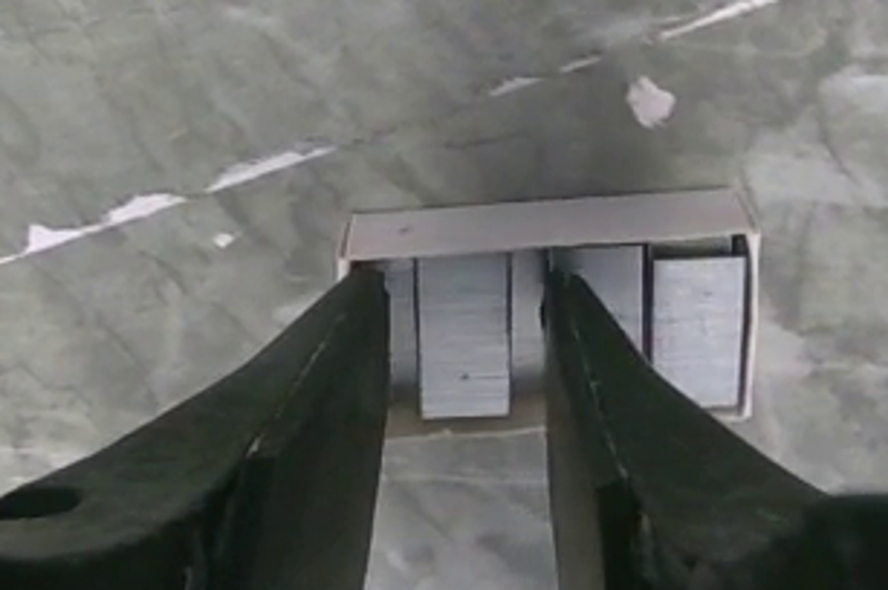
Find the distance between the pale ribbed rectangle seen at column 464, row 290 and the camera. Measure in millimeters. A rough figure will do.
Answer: Approximately 147 mm.
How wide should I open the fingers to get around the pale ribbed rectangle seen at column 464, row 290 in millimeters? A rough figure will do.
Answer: Approximately 11 mm.
